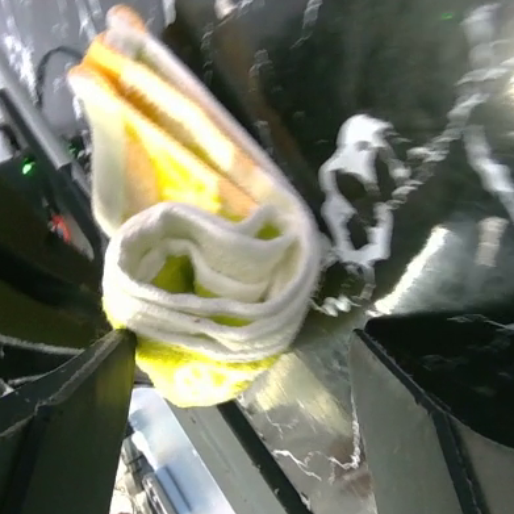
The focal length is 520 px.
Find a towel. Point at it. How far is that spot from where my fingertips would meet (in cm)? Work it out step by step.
Where the fingertips would meet: pixel (241, 338), depth ≈ 14.9 cm
Towel: pixel (213, 255), depth ≈ 13.7 cm
Forward = object depth - fingertip depth = 13.7 - 14.9 = -1.2 cm
Right of the fingertips ≈ -0.7 cm
Down from the fingertips ≈ -2.3 cm
Straight-line distance = √(forward² + right² + down²) = √((-1.2)² + (-0.7)² + (-2.3)²) = 2.7 cm
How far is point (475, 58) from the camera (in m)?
0.084
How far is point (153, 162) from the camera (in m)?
0.166
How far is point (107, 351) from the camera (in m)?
0.122
